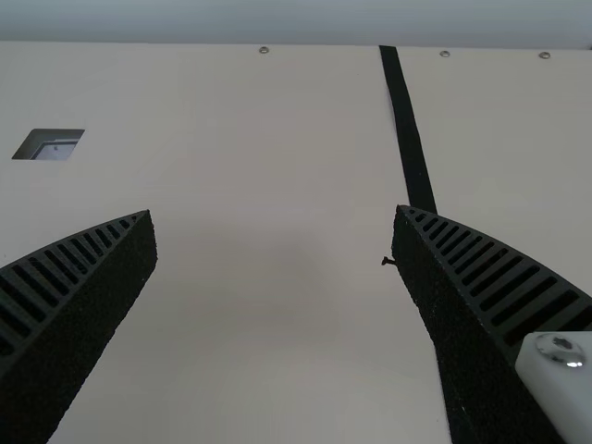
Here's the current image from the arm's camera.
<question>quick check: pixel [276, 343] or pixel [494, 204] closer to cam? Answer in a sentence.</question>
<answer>Between pixel [276, 343] and pixel [494, 204], the one closer to the camera is pixel [276, 343].</answer>
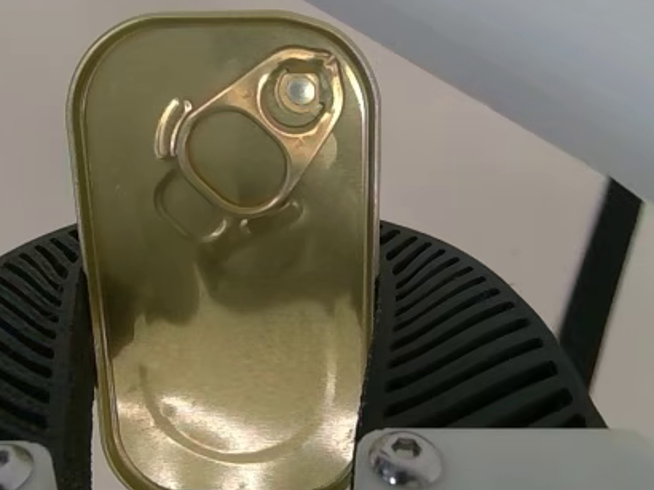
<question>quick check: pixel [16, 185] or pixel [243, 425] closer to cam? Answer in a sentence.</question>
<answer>Between pixel [16, 185] and pixel [243, 425], the one closer to the camera is pixel [243, 425].</answer>
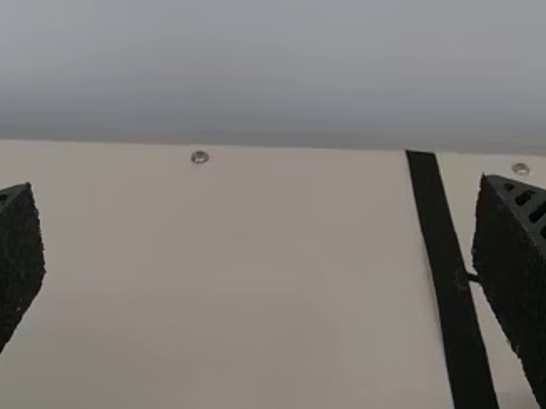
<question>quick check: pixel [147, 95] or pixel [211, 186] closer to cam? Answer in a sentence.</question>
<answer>Between pixel [147, 95] and pixel [211, 186], the one closer to the camera is pixel [211, 186].</answer>
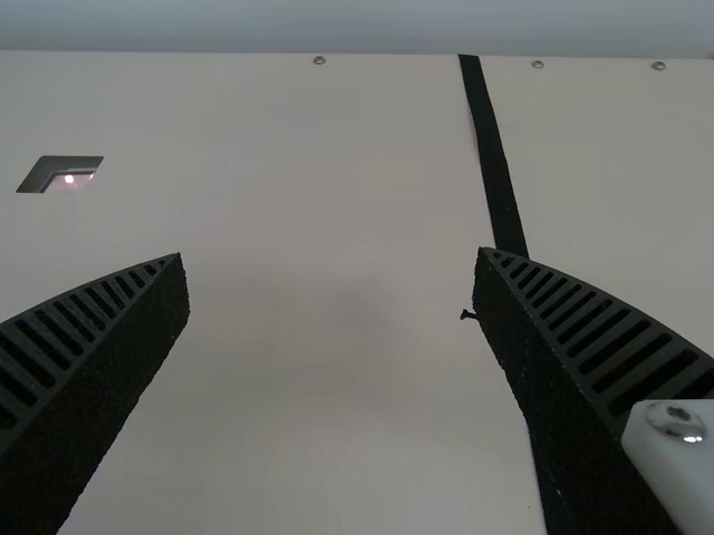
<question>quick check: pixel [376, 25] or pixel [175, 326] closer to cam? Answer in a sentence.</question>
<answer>Between pixel [376, 25] and pixel [175, 326], the one closer to the camera is pixel [175, 326].</answer>
